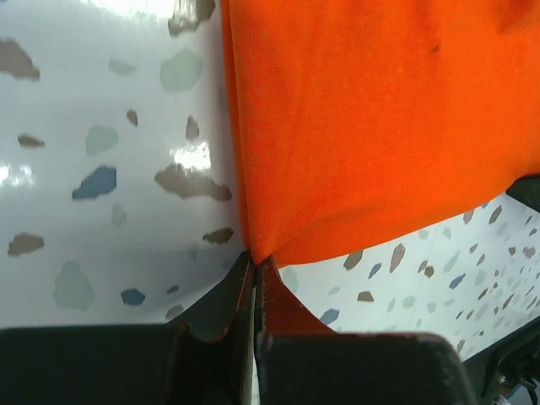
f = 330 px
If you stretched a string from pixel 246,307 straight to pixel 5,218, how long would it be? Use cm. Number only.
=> 8.0
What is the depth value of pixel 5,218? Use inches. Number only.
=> 3.9
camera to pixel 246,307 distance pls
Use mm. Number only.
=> 87
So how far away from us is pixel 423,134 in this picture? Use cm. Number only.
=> 15.6
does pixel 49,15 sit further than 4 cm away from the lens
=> yes
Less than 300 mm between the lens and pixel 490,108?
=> yes
